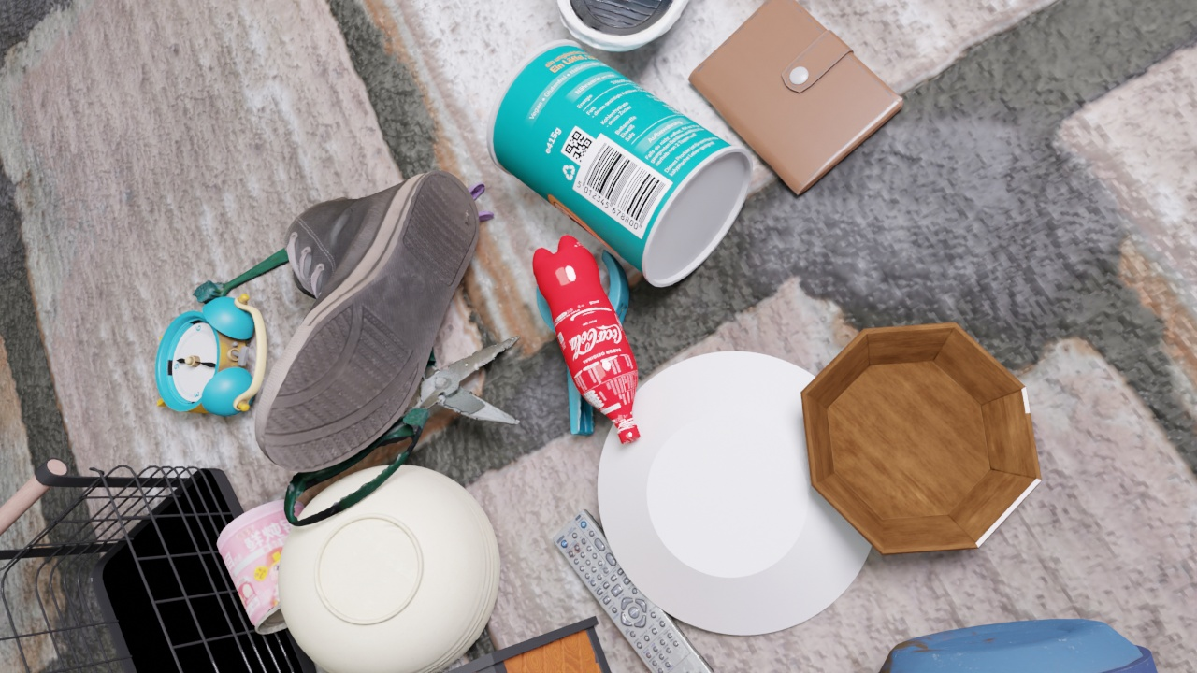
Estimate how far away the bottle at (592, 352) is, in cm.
54.8
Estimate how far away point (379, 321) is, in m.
0.546
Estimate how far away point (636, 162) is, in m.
0.509
